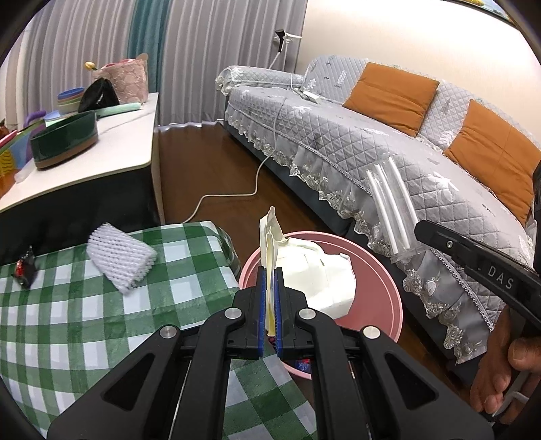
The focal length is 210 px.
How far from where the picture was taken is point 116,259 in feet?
0.592

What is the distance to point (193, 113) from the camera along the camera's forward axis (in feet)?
5.733

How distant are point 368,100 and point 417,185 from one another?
82.0 cm

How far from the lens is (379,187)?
0.186 m

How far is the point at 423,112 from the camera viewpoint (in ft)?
2.436

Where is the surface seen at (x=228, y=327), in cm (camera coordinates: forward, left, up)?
(7.0, 1.6, -4.0)

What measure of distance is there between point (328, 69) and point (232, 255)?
1.650 meters

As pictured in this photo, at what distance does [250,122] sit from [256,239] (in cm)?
71.8

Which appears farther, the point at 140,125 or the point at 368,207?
the point at 368,207

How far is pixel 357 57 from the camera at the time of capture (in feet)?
3.686

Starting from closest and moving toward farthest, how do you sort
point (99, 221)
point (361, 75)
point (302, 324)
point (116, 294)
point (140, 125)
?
point (302, 324) → point (116, 294) → point (99, 221) → point (140, 125) → point (361, 75)

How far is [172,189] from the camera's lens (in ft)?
2.867

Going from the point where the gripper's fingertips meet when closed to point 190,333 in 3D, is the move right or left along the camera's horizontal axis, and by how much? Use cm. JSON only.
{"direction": "left", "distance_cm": 3.2}

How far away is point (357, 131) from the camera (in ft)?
1.748

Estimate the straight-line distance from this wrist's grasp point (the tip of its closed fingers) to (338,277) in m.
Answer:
0.092

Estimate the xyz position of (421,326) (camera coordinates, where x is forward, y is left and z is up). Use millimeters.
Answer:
(478, -489, -342)

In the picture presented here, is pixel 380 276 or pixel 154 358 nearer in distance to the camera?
pixel 154 358

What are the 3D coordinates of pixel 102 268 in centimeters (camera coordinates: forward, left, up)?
(17.4, 19.0, -5.4)

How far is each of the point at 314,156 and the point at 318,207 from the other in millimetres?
188

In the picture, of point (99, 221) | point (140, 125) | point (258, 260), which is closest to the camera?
point (99, 221)

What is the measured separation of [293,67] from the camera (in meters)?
1.790

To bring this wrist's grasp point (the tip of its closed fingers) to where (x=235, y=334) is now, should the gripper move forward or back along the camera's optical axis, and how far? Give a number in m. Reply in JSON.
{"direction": "back", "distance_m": 0.061}

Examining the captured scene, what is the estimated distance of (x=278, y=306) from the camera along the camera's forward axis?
0.282 feet

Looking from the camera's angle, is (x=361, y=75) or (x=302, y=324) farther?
(x=361, y=75)

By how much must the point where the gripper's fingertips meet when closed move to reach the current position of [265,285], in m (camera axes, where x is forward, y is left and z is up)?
(-0.027, 0.002, 0.002)

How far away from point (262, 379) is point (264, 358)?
0.071ft

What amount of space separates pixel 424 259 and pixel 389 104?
87.1 centimetres
